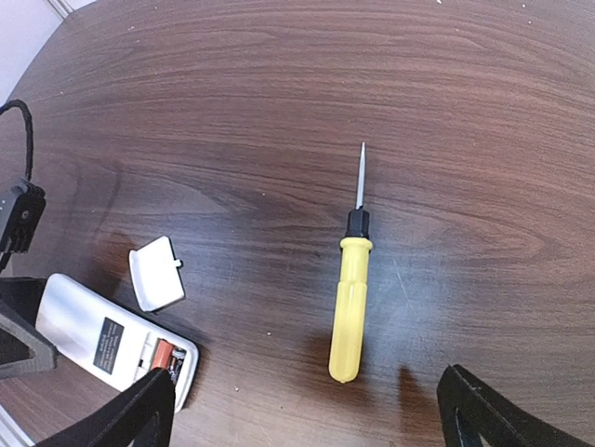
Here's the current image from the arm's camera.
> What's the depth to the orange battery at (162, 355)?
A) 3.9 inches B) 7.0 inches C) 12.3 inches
B
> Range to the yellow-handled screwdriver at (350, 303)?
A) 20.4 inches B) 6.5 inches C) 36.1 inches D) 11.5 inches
B
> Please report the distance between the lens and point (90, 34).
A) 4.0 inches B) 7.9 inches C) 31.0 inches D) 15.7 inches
D
